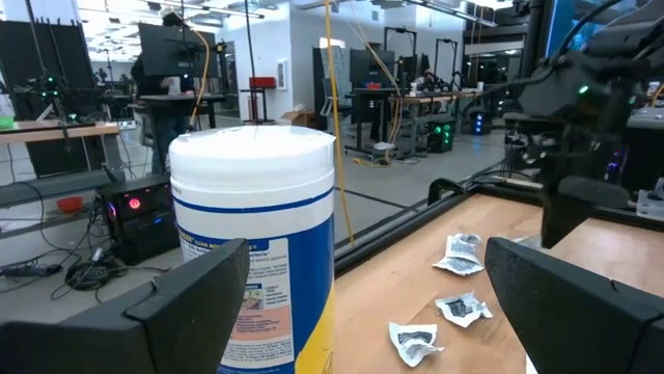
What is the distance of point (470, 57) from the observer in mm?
5475

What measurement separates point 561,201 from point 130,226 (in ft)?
7.05

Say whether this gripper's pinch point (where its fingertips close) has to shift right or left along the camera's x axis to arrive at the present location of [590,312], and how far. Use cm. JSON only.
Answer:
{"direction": "right", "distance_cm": 4.2}

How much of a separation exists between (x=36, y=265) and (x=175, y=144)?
234.4 centimetres

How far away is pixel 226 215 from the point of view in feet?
0.59

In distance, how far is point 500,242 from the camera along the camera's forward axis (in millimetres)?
100

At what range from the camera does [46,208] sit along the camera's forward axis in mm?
2111

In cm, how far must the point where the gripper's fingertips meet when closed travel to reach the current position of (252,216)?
9.0

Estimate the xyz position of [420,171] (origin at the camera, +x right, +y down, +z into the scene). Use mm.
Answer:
(1019, -216, 3980)

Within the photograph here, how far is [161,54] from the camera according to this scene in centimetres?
210.9

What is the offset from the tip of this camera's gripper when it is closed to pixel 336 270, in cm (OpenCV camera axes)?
(-0.7, 8.4, 32.4)

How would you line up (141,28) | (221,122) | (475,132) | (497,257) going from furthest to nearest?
(475,132) > (221,122) > (141,28) > (497,257)

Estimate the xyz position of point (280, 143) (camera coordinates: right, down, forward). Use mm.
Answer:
(-31, -27, 194)

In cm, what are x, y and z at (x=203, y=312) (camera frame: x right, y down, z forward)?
(-3.1, 2.9, 7.9)

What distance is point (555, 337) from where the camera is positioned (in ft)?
0.25

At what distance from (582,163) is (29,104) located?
10.070 ft

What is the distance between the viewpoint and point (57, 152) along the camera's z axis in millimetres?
2115

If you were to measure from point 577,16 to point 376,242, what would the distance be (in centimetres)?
100.8

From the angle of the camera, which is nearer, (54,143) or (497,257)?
(497,257)

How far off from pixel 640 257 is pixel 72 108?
9.611ft

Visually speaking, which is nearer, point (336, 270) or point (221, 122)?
point (336, 270)

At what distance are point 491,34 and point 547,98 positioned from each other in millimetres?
6008

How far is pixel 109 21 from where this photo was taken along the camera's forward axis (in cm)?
417.8

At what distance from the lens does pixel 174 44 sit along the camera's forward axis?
7.157 feet

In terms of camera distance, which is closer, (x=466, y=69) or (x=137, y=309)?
(x=137, y=309)

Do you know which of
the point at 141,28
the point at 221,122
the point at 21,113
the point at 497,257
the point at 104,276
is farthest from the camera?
the point at 221,122

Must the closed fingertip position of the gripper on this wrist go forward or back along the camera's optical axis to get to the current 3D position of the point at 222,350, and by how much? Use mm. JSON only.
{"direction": "back", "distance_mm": 20}
